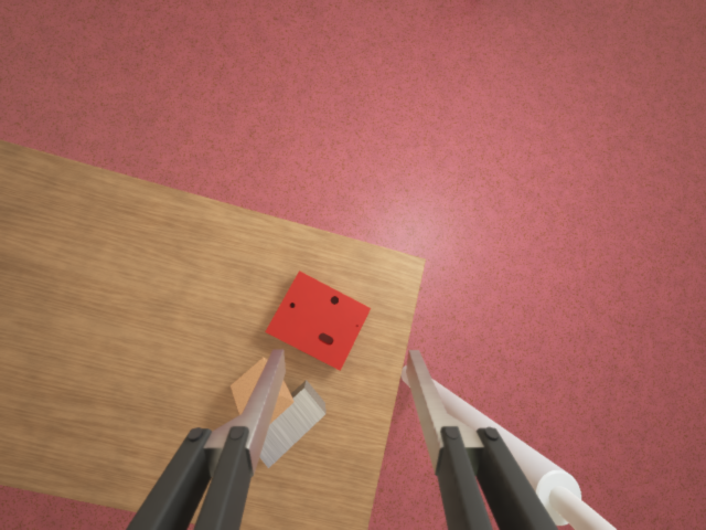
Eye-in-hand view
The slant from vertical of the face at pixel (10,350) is 90 degrees.
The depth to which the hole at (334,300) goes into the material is 2.0 cm.
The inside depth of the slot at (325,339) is 2.0 cm.
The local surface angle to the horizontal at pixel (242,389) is 41 degrees.
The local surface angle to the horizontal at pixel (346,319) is 0 degrees.
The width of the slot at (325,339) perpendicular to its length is 1.5 cm.
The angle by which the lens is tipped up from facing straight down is 10 degrees.
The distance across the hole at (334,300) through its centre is 1.5 cm.
